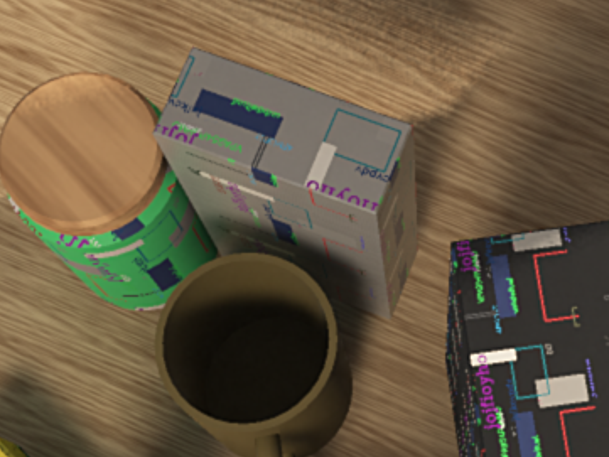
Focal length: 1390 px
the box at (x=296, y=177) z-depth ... 486 millimetres
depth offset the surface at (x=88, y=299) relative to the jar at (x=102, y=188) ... 129 millimetres
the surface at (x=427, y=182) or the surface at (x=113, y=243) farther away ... the surface at (x=427, y=182)
